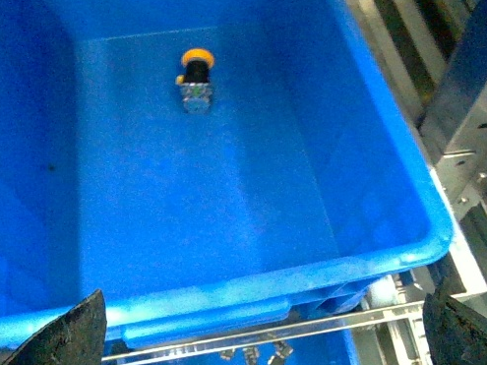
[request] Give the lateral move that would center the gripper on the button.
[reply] Left: 5.2 cm.
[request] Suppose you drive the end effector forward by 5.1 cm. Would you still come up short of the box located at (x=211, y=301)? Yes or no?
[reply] Yes.
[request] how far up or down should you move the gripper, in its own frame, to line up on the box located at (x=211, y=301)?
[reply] Down: 8.7 cm.
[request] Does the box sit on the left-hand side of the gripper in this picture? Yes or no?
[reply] Yes.
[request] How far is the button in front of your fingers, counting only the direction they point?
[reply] 43.0 cm.
